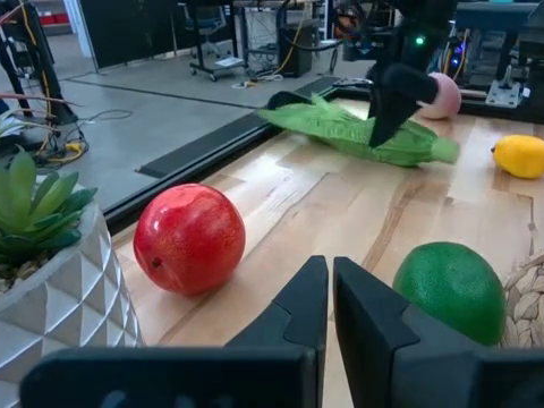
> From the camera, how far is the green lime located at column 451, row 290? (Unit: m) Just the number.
0.192
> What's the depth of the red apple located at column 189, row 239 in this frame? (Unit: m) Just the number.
0.255
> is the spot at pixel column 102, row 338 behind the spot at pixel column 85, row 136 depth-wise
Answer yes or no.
No.
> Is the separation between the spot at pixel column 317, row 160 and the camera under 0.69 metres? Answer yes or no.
Yes.
